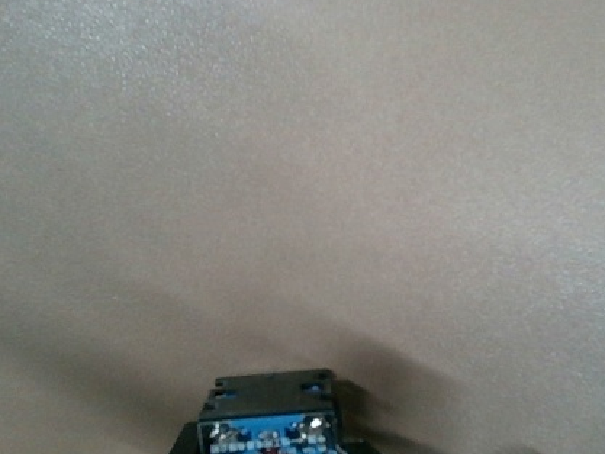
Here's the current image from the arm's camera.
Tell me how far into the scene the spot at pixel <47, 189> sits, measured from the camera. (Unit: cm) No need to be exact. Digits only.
16
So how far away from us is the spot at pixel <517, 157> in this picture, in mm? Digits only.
144
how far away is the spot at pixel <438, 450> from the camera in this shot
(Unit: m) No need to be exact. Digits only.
0.15
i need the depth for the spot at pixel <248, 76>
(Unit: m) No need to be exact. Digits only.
0.15
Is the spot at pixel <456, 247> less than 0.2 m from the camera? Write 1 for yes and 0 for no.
1
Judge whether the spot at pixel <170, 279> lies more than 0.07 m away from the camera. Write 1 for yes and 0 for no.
1
